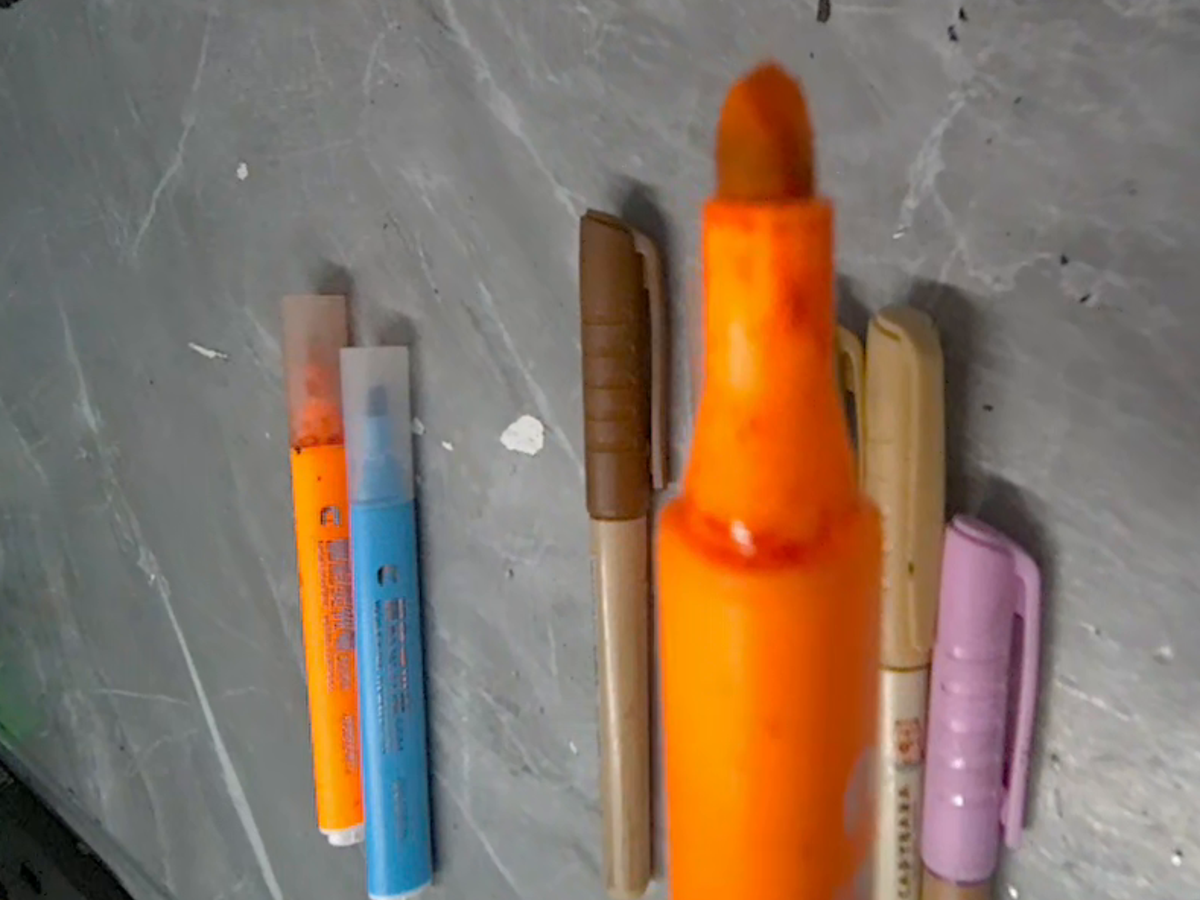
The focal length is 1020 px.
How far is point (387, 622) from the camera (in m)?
0.250
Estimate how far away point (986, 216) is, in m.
0.174
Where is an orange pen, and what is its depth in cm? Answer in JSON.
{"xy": [318, 321], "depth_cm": 25.8}
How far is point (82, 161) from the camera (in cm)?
32.4
